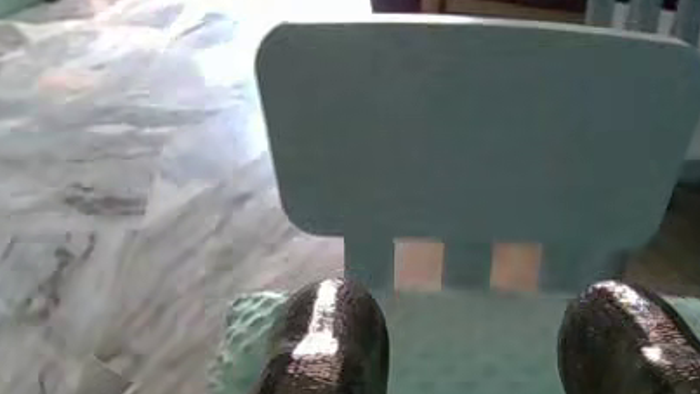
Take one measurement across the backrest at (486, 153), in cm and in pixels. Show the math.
True span ≈ 36.9 cm
Opposite edges: (271, 153), (683, 153)
Span in pixels = 683 - 271 = 412 px
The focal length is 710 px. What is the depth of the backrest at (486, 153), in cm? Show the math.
Depth = focal length × true span / span in pixels = 710 × 36.9 / 412 = 63.6 cm
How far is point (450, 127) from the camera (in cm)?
61.9
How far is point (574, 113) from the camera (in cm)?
61.5
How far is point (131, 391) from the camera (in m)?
1.126
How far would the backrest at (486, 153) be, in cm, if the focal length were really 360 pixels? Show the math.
Depth = focal length × true span / span in pixels = 360 × 36.9 / 412 = 32.2 cm
